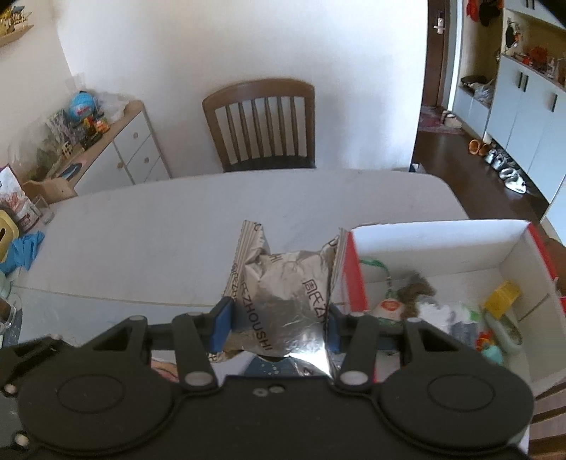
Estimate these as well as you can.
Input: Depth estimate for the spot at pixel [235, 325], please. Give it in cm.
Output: 12.6 cm.
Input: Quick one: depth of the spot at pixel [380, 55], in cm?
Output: Depth: 82.1 cm.
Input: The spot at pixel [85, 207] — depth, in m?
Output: 0.557 m or so.
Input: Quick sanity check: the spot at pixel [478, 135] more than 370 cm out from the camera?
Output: no
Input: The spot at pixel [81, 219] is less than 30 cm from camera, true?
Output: no
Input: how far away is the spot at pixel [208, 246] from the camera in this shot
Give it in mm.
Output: 419 mm or so.
